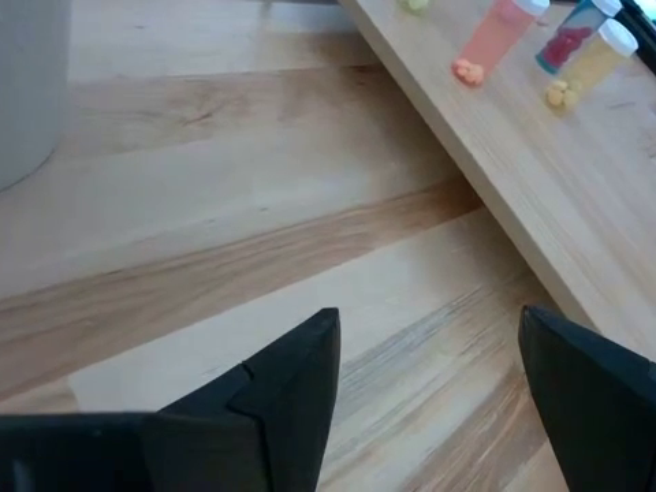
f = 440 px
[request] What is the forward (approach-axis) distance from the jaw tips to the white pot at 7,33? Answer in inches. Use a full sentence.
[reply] In the pointing direction, the distance still to close between the jaws and the white pot at 7,33 is 1.8 inches.
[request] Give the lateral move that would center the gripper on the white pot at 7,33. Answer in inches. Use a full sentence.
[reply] Centering the tool tip on the white pot at 7,33 calls for a sideways translation of 4.9 inches to the left.
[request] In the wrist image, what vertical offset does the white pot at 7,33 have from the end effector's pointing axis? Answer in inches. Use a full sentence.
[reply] The up/down offset of the white pot at 7,33 from the tool axis, in the tool frame, is 2.8 inches up.
